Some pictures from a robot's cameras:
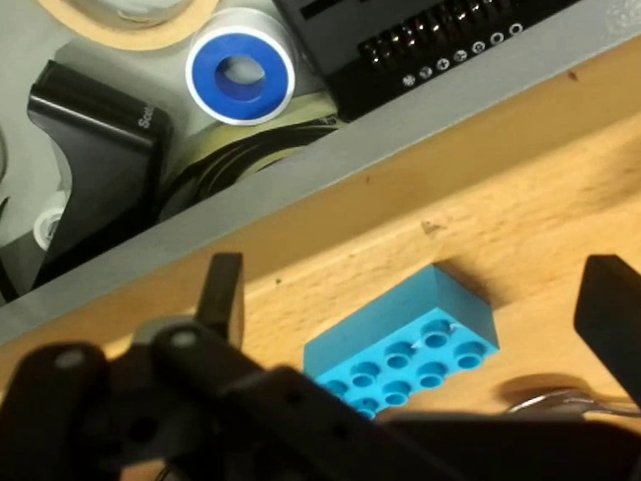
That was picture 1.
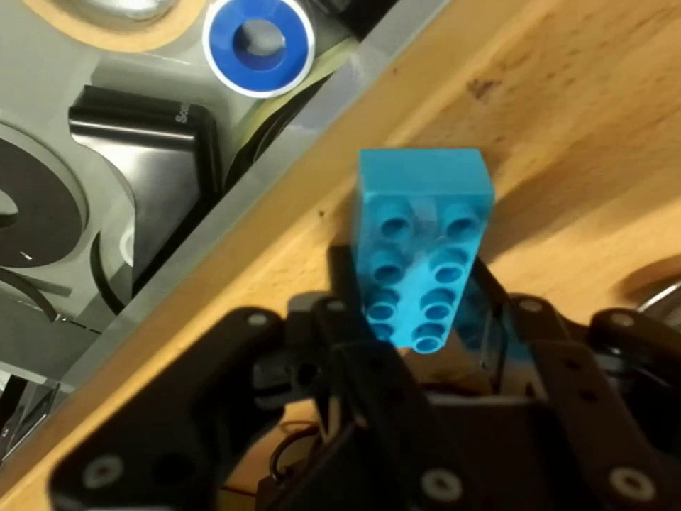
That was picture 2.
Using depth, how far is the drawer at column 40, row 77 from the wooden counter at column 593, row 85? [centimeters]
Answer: 30.4 cm
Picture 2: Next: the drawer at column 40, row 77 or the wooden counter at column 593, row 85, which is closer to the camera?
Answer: the wooden counter
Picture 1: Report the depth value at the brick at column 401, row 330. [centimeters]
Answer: 22.8 cm
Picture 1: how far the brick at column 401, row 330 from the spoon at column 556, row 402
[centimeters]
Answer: 11.8 cm
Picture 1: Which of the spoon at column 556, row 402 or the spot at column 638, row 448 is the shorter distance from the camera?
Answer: the spot at column 638, row 448
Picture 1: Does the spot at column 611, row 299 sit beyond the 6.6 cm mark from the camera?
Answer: yes
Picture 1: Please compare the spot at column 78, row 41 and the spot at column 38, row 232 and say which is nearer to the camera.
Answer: the spot at column 78, row 41
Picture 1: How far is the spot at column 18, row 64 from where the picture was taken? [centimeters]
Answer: 35.9 cm
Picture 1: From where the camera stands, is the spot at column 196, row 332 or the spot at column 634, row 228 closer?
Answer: the spot at column 196, row 332
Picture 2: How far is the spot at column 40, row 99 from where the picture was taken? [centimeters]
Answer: 31.8 cm
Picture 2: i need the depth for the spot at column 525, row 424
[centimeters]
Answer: 9.1 cm
